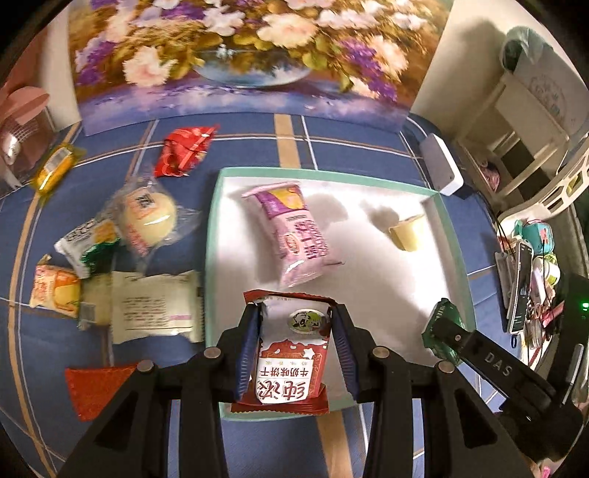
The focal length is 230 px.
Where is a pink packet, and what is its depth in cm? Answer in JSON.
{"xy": [295, 235], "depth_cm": 19.0}
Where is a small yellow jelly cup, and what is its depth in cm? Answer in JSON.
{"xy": [406, 231], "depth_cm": 23.1}
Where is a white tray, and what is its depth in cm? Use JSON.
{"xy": [447, 235], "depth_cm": 25.8}
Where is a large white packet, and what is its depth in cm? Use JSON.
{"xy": [154, 307], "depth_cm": 15.8}
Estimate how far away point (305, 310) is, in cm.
11.3
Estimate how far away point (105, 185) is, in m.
0.210
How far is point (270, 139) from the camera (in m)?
0.281
